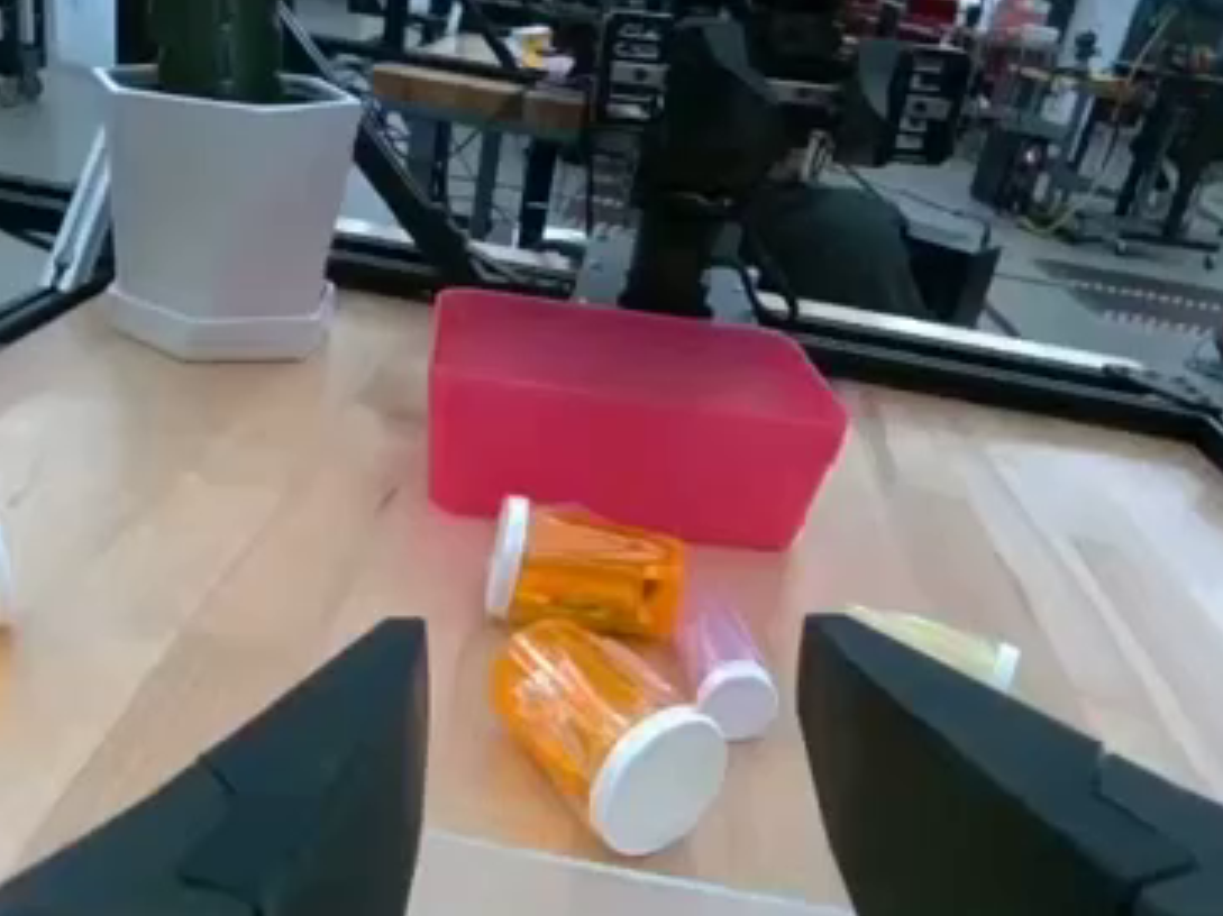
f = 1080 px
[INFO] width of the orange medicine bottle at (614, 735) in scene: 4.3 cm.
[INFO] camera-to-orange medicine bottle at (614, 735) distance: 29.8 cm.
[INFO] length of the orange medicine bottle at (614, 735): 7.8 cm.
